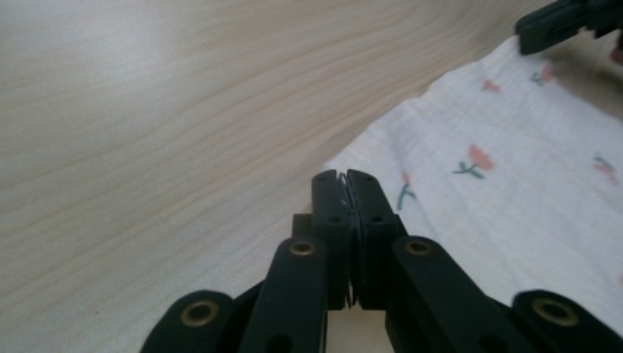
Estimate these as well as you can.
Query: how far the cloth at <513, 183> from the point at <539, 236>
Report lengths in centimetres.
Result: 3.3 centimeters
Query: how far the point at <191, 97> from the point at <356, 59>
Report lengths in centimetres.
Result: 11.2 centimeters
Query: how far the point at <520, 119> from the point at <488, 230>
Report lengths in centimetres.
Result: 11.1 centimeters
Query: how far the point at <263, 99> from the point at <172, 147>
Report lengths in centimetres.
Result: 5.5 centimeters
Query: Camera-to-cloth at <513, 183> range? Report lengths in centimetres.
Result: 18.6 centimeters
Query: Please tell me the depth of the point at <520, 119> as seen from the camera. Report lengths in centimetres.
Result: 22.6 centimeters
Query: Distance from camera to the point at <356, 59> minus distance to the point at <191, 97>: what is it? Report lengths in centimetres.
Result: 5.5 centimeters
